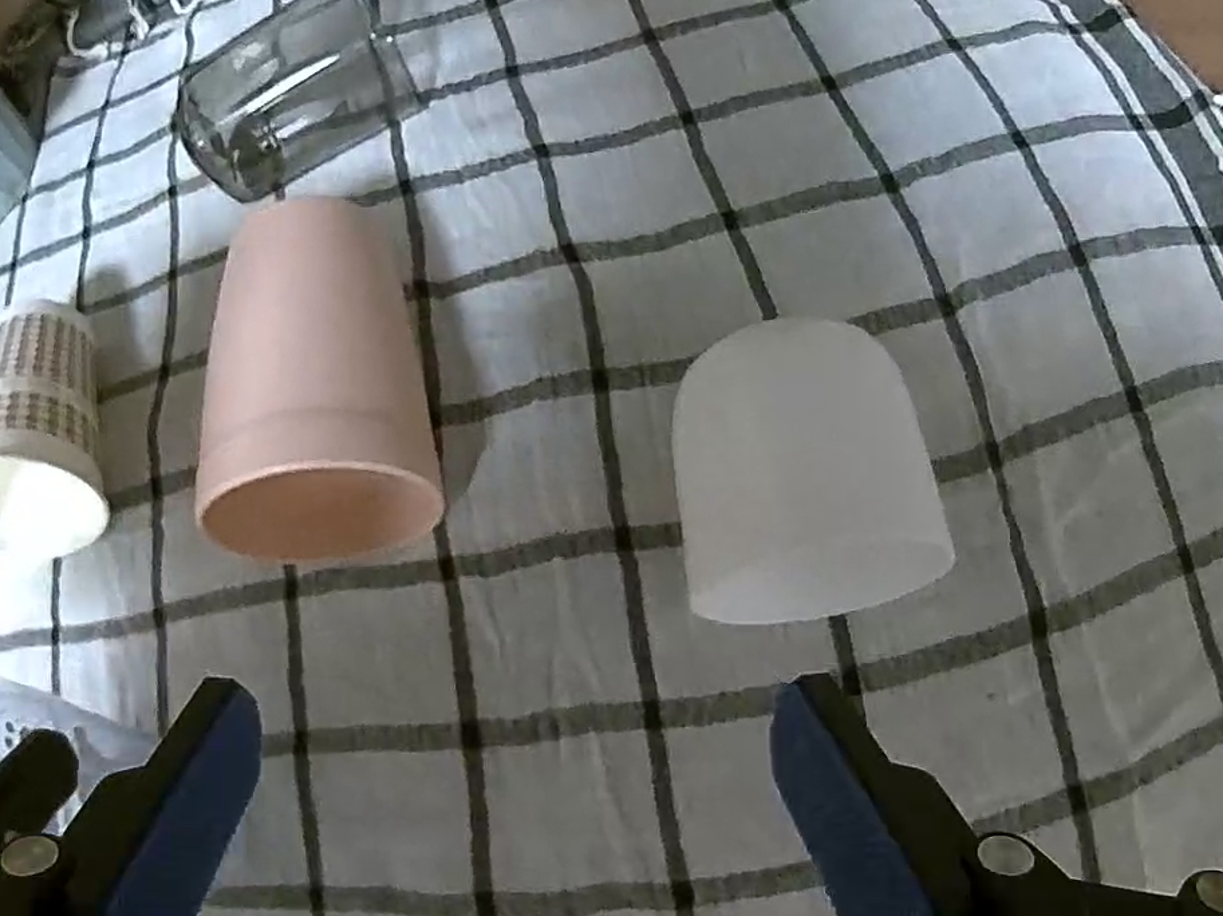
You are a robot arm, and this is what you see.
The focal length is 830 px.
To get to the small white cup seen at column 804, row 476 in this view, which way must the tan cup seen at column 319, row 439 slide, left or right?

right

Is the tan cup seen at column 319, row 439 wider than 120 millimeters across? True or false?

false

